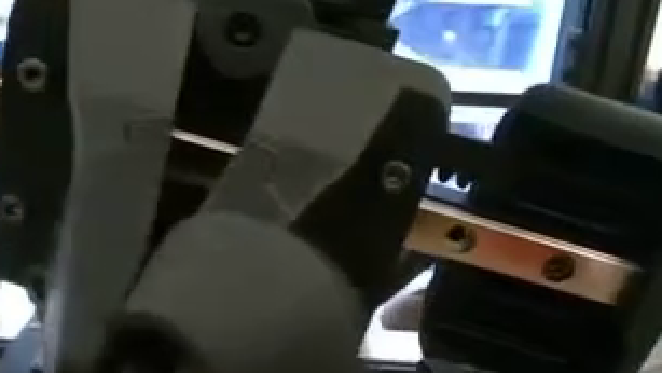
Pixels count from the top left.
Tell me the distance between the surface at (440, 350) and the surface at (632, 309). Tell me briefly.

They're about 3.8 centimeters apart.

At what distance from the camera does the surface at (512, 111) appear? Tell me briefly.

I'd say 14.5 centimeters.

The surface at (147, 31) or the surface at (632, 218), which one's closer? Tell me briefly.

The nearer one is the surface at (147, 31).

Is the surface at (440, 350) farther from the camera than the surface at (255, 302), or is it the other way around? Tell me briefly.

The surface at (440, 350) is the farther one.

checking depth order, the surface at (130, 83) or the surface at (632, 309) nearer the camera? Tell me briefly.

The nearer one is the surface at (130, 83).

